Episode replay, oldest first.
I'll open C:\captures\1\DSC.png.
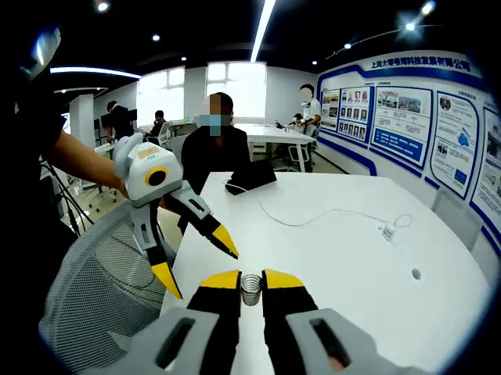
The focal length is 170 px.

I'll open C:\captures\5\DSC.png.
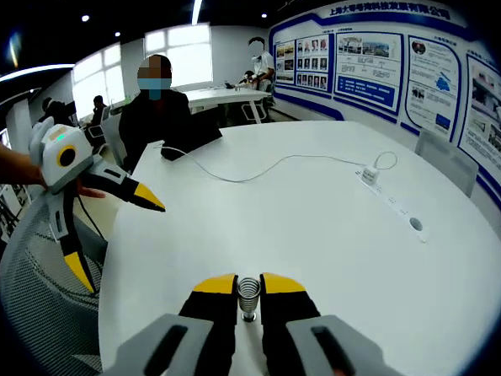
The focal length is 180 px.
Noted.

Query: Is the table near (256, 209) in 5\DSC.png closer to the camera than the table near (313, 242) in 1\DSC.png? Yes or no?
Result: yes
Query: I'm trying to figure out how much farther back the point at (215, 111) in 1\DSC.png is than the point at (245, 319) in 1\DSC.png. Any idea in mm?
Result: about 577 mm
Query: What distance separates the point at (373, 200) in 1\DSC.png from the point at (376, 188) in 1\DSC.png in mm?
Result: about 183 mm
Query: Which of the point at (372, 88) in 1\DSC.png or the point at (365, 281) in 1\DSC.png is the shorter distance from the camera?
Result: the point at (365, 281) in 1\DSC.png
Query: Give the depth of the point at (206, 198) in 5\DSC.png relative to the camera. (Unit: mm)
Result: about 342 mm
